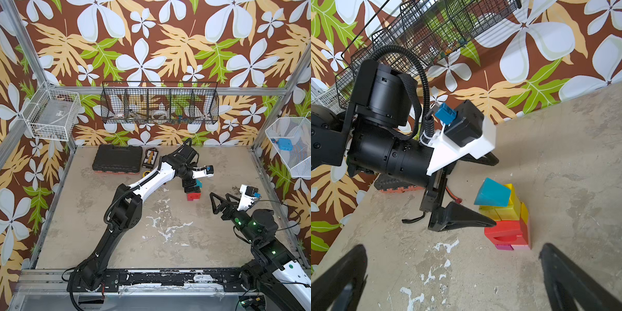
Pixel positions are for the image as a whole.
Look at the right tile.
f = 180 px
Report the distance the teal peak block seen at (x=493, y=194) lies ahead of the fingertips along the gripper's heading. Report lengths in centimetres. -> About 14.4 cm, forward only.
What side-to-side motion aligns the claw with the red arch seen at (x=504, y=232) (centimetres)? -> I'd say 8.4 cm right.
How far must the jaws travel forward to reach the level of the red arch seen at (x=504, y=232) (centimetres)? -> About 13.2 cm.
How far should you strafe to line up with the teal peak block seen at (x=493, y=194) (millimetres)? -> It comes to 63 mm right.
